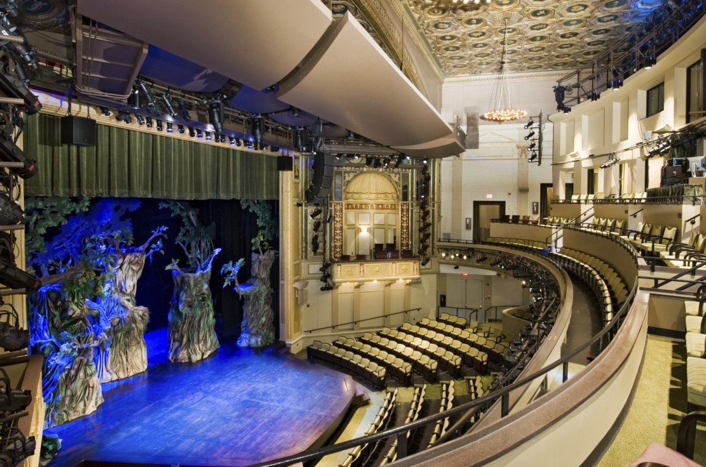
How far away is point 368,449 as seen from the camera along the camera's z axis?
8.22 m

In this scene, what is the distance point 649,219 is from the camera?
9.21 metres

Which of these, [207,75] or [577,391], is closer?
[577,391]

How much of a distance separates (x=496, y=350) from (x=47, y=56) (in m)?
11.5

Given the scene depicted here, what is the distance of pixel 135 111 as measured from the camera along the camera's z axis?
26.7ft

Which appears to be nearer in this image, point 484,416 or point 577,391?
point 577,391

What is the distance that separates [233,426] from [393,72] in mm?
7469

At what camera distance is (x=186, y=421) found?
8.99 meters

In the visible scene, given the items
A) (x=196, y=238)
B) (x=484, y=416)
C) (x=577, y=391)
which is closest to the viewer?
(x=577, y=391)

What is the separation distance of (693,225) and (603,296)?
315cm

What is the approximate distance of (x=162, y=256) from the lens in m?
13.6

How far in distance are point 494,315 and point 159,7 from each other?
1644 centimetres

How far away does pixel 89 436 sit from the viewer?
8.63 metres

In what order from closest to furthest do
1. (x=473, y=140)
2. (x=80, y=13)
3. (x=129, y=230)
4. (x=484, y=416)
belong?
(x=484, y=416) → (x=80, y=13) → (x=129, y=230) → (x=473, y=140)

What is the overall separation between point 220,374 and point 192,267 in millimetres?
3282

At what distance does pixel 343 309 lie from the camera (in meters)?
15.8

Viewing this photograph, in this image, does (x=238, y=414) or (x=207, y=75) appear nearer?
(x=207, y=75)

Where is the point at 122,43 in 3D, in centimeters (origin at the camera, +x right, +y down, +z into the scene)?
(-296, -249, 552)

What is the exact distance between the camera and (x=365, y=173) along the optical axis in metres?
16.6

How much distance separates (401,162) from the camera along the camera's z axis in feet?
54.2

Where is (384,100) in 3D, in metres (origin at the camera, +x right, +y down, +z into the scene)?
(0.67, -2.69, 8.06)

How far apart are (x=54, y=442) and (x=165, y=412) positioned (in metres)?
1.84

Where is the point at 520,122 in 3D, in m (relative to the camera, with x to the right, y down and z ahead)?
(7.50, -4.95, 17.42)
